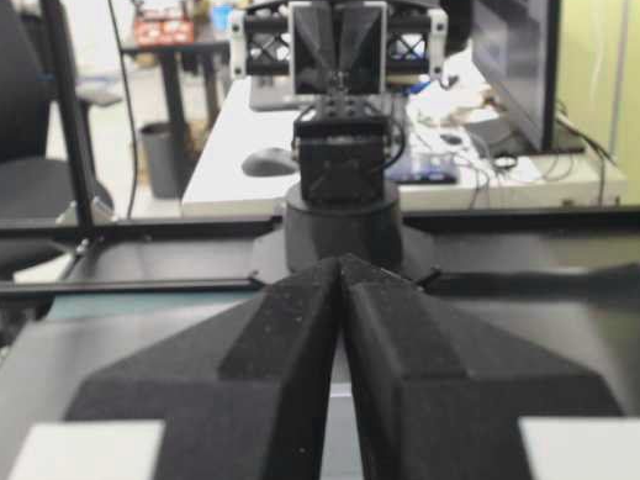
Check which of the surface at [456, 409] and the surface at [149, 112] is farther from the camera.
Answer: The surface at [149, 112], it's more distant.
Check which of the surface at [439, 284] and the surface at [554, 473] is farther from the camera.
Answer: The surface at [439, 284], it's more distant.
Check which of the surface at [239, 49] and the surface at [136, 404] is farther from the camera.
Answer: The surface at [239, 49], it's more distant.
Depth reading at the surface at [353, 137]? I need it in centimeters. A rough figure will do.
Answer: Maybe 65cm.
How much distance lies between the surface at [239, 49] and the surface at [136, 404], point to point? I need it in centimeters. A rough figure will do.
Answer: About 50cm.
